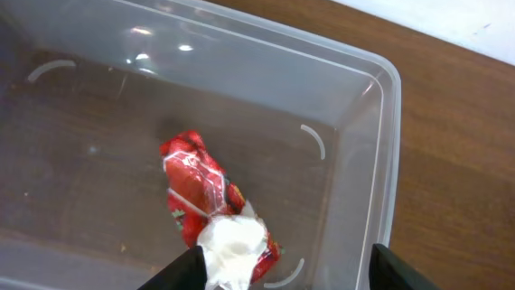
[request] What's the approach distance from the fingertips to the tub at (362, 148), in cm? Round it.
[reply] 12 cm ahead.
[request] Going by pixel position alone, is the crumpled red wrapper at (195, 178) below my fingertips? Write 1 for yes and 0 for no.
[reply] 0.
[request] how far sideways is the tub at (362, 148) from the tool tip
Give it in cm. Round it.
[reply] Probably 5 cm to the right.
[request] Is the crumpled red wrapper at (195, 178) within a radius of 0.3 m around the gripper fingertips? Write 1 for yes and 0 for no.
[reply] 1
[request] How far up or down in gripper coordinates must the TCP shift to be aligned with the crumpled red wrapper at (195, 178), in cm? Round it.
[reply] Move 3 cm down.
